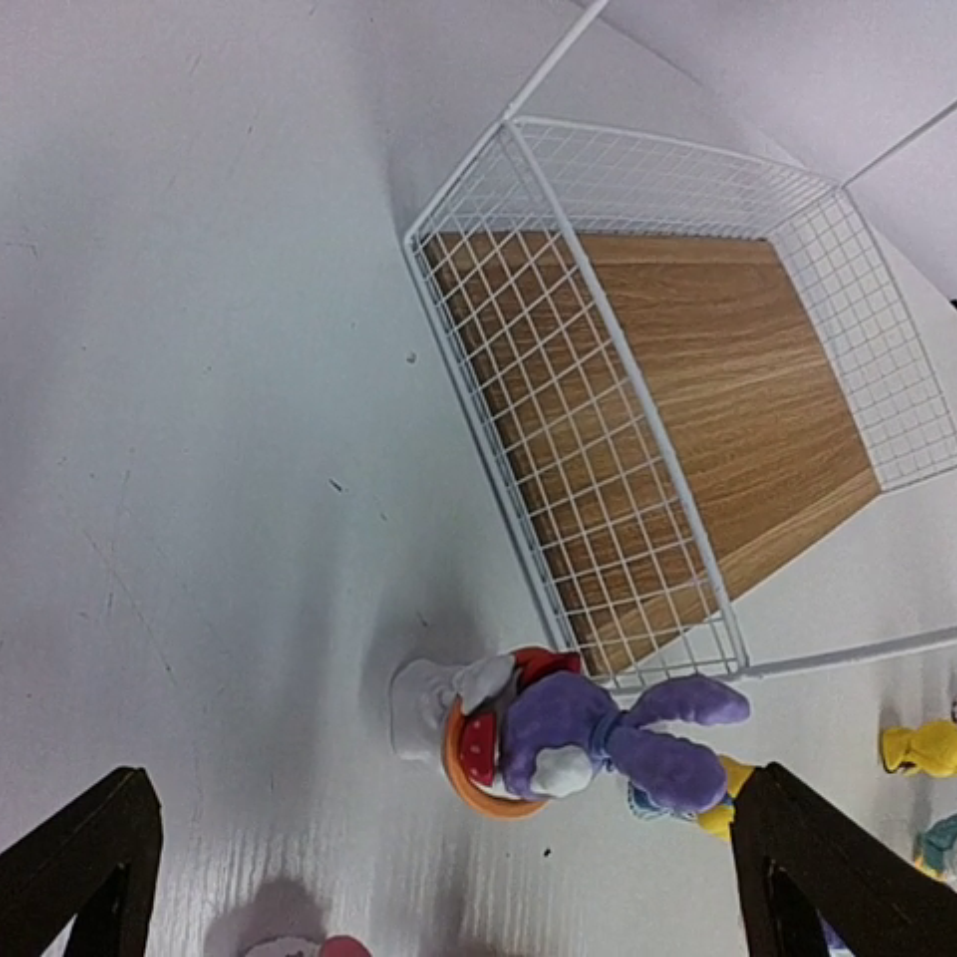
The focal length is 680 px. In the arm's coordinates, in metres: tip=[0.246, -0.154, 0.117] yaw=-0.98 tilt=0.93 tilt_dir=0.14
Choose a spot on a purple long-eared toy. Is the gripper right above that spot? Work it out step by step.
Purple long-eared toy: pixel (599, 738)
Going straight down, the gripper lands at: (252, 758)
Offset right in the picture ≈ 0.065 m
Offset up in the picture ≈ 0.008 m
Picture right, in the arm's axes = (cos(yaw), sin(yaw)) = (cos(-0.98), sin(-0.98)) = (0.557, -0.830)
Picture up, in the arm's axes = (-sin(yaw), cos(yaw)) = (0.830, 0.557)
Move = offset right × picture right + offset up × picture up = 0.065 × (0.557, -0.830) + 0.008 × (0.830, 0.557) = (0.043, -0.049) m
Target = tip + move = (0.246, -0.154) + (0.043, -0.049) = (0.289, -0.203) m
Distance to move = √(0.043² + (-0.049)²) = 0.065 m
Lined up (within 0.02 m)? 0.065 ≥ 0.02, so no
